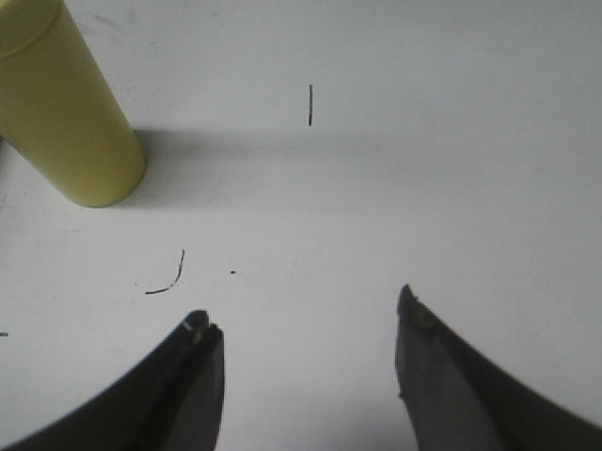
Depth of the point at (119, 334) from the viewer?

29.1 centimetres.

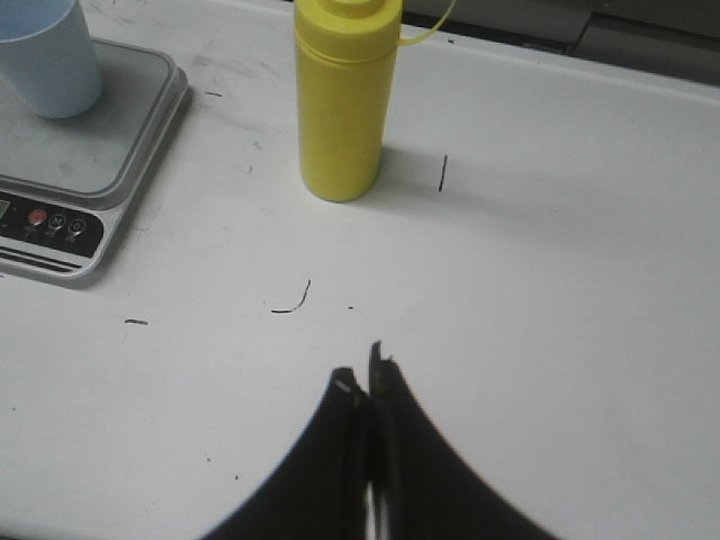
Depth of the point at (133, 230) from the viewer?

41.4 centimetres.

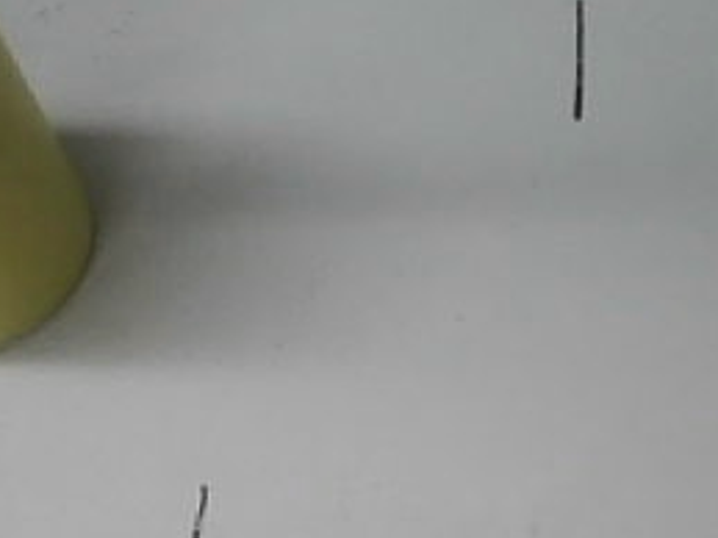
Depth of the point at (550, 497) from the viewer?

31.0 centimetres.

